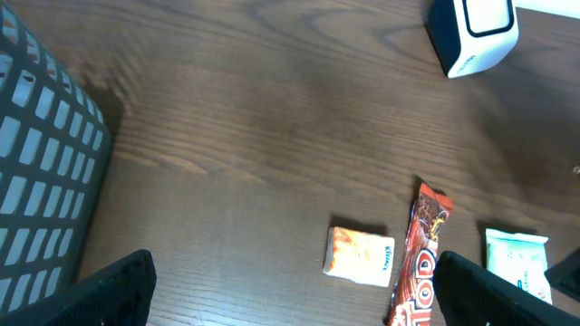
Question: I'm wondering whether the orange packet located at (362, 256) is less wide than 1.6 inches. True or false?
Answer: false

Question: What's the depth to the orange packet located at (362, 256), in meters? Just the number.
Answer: 0.328

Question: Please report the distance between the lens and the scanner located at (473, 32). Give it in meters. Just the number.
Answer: 0.372

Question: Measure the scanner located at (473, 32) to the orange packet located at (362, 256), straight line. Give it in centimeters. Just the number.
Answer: 31.6

